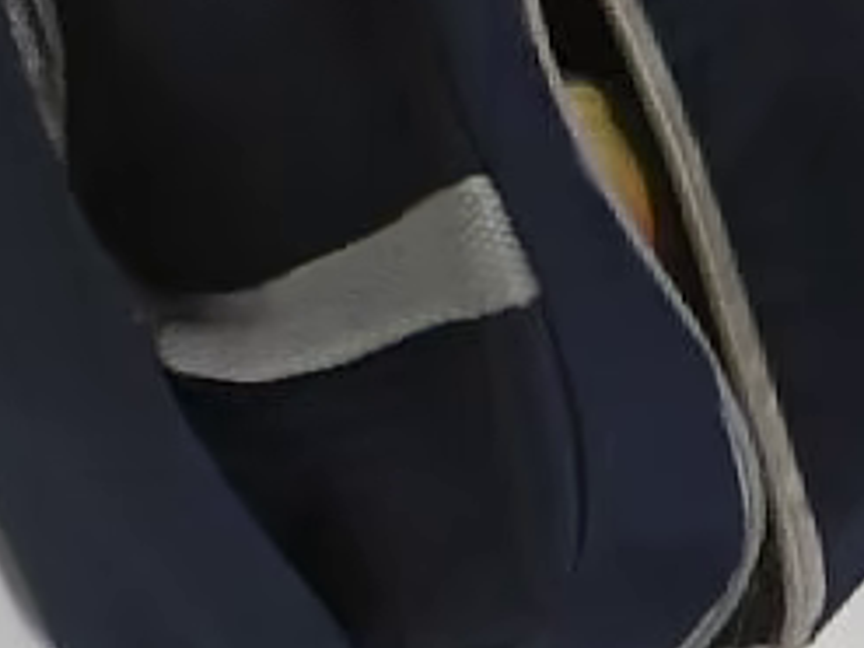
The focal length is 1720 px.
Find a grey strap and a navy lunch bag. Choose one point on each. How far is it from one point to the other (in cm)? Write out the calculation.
Grey strap: pixel (452, 264), depth ≈ 26.7 cm
Navy lunch bag: pixel (428, 183), depth ≈ 27.0 cm
Difference in the image plane ≈ 1.4 cm
Depth difference = 27.0 − 26.7 = 0.3 cm
Distance = √(difference in the image plane² + depth difference²) = √(1.4² + 0.3²) = 1.4 cm
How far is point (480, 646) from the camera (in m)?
0.300
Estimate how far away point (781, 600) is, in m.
0.325
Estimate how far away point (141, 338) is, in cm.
31.6
